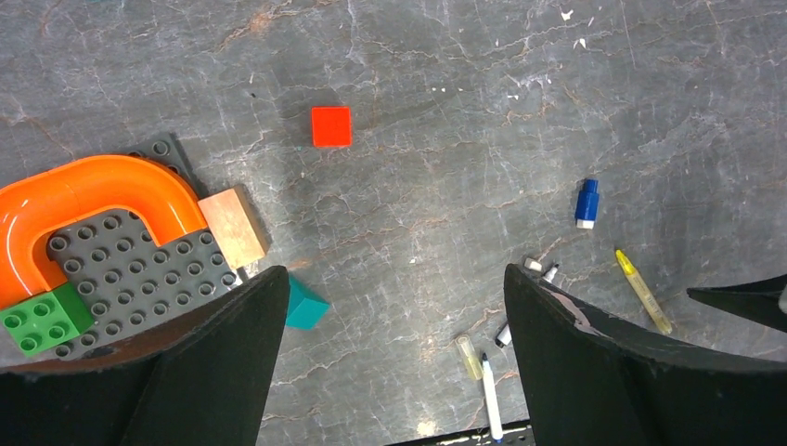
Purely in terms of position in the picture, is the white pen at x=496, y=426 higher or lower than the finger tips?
In the picture, the white pen at x=496, y=426 appears lower than the finger tips.
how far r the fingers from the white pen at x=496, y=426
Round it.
I'd put it at 27 cm.
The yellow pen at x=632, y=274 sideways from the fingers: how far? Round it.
For the yellow pen at x=632, y=274: 22 cm right.
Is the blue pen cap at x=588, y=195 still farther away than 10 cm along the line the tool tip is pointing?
Yes
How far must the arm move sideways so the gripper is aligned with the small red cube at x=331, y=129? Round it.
4 cm left.
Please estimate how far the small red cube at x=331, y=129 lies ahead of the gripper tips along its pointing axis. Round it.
13 cm.
